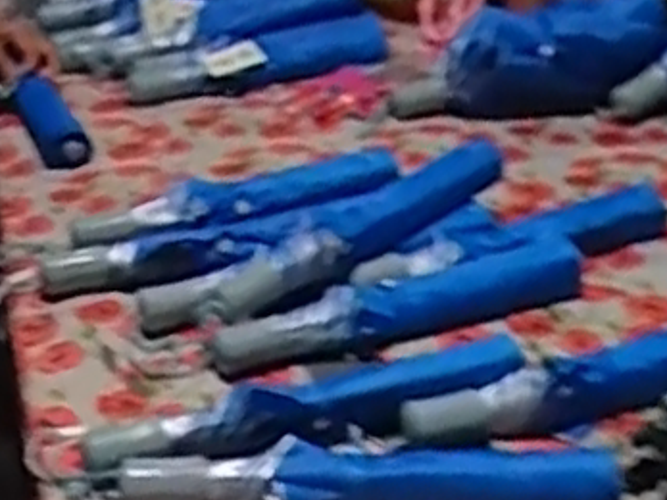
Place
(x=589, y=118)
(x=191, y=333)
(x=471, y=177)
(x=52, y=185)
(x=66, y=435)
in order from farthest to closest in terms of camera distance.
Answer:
(x=589, y=118)
(x=52, y=185)
(x=471, y=177)
(x=191, y=333)
(x=66, y=435)

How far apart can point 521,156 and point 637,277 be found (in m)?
0.257

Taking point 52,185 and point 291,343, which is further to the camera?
point 52,185

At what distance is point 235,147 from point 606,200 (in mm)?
400

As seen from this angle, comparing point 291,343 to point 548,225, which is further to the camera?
point 548,225

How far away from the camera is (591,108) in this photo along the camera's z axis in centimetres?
133.1

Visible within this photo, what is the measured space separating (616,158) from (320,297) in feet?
1.436

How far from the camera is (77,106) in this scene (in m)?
1.385

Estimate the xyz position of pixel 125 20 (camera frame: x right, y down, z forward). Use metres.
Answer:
(-0.267, -0.295, 1.473)

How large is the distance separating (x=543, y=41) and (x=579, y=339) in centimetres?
43.4

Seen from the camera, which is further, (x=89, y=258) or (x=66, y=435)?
(x=89, y=258)

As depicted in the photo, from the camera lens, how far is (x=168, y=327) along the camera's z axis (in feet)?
3.160

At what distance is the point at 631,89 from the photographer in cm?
132.4

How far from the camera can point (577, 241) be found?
1041 mm

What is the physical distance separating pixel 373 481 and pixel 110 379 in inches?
10.05

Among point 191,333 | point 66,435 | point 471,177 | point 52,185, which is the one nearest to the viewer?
point 66,435

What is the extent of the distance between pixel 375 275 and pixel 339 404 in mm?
170

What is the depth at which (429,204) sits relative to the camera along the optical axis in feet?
3.460

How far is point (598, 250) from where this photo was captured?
1.075 m

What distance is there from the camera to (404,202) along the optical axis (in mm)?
1045

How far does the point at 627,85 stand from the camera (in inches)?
51.94

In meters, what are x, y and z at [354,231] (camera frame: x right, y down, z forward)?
(0.018, -0.016, 1.021)

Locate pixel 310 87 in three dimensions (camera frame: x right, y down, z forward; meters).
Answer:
(-0.028, -0.193, 1.371)
